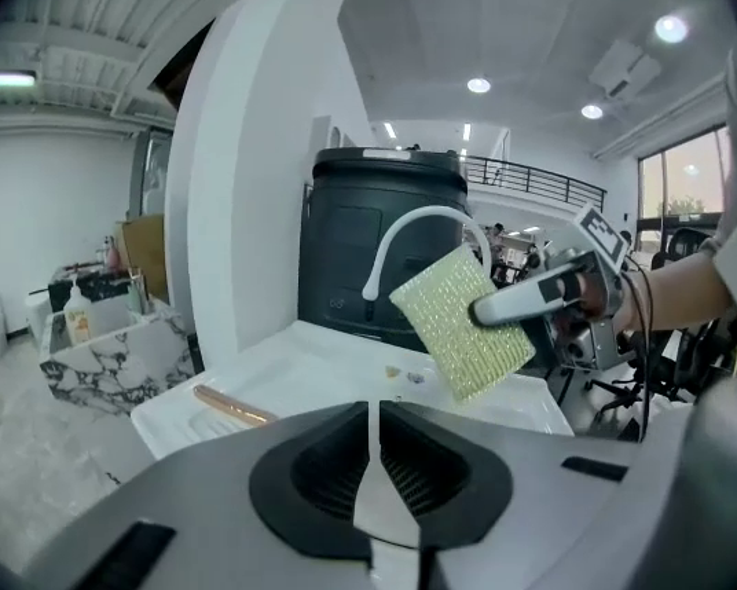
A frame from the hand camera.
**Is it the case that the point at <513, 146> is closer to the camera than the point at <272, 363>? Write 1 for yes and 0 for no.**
0

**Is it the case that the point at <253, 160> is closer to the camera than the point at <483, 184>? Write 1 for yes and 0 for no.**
1

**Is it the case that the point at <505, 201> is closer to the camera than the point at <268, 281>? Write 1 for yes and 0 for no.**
0

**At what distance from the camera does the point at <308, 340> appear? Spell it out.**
Fifty-six centimetres

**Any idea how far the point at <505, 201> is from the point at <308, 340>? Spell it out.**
Six hundred fifty-four centimetres

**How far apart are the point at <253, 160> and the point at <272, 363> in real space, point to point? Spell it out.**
Forty-seven centimetres

